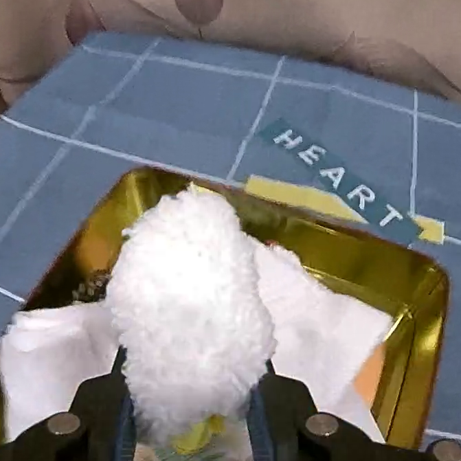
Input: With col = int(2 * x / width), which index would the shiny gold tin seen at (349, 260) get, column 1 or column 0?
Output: column 1
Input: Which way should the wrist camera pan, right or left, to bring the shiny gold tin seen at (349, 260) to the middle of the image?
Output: right
